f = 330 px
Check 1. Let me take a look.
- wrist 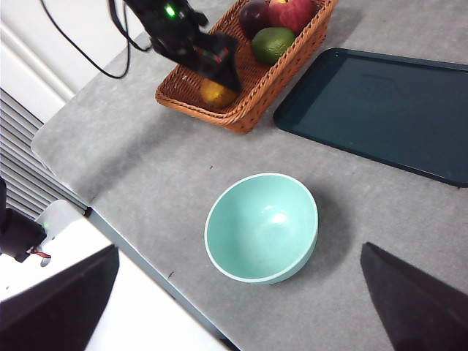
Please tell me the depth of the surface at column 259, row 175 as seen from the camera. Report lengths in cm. 36.7 centimetres
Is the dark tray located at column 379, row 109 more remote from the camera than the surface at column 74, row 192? no
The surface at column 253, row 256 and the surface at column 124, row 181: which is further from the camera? the surface at column 124, row 181
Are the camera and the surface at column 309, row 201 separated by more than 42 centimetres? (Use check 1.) no
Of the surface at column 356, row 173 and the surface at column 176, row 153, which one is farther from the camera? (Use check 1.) the surface at column 176, row 153
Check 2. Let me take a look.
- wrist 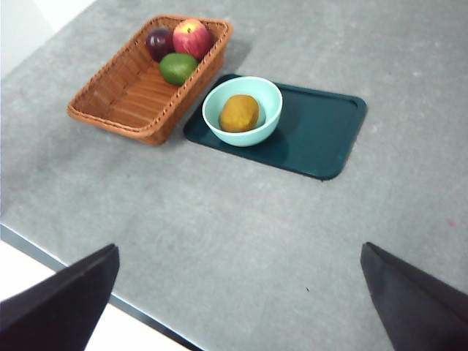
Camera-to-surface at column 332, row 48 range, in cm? 61.0 centimetres
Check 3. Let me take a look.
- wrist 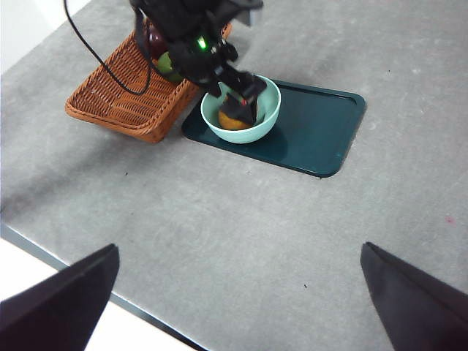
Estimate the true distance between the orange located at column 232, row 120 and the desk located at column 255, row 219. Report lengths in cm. 15.2 centimetres
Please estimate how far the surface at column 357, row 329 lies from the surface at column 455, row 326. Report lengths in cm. 31.0 centimetres
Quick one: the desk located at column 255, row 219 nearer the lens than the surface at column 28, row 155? yes
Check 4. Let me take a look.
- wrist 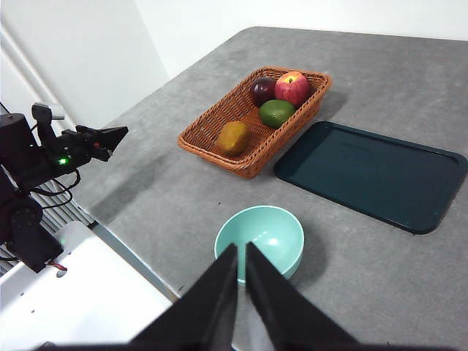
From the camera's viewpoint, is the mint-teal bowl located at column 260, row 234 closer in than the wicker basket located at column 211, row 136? yes
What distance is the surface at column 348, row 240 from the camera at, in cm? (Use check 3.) 40.3 centimetres
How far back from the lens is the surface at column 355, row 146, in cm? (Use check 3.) 47.5 centimetres
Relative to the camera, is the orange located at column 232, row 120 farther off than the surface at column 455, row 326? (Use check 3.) yes
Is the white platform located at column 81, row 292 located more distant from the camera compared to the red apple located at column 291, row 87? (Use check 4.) no
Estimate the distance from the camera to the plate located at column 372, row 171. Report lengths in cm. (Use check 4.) 52.9 centimetres
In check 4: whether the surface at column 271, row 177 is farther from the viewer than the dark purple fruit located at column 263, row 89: no
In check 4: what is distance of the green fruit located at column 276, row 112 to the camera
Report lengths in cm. 62.3 centimetres
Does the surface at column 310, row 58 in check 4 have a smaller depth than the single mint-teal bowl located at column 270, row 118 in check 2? no
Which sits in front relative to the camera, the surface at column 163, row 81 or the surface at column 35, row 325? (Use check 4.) the surface at column 35, row 325
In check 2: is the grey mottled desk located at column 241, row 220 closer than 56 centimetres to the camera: yes
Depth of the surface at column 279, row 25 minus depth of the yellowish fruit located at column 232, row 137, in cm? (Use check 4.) 43.1 centimetres
